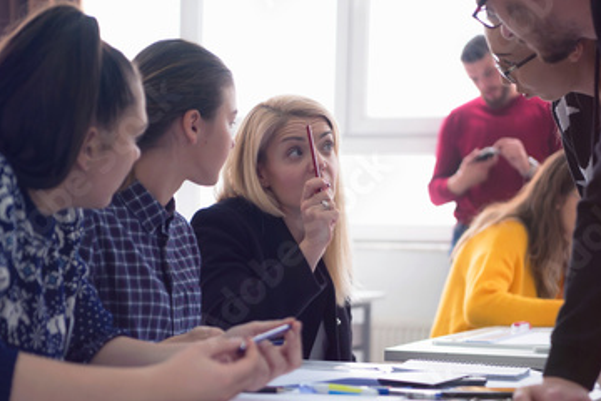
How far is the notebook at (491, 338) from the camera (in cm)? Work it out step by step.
Endpoints: (433, 338), (550, 347)
Actual size ≈ 25.1 cm
Size in the image = √((550 − 433)² + (347 − 338)²) = 117 px
Focal length ≈ 990 px
Distance = focal length × actual size ÷ size in the image = 990 × 25.1 ÷ 117 = 212.4 cm
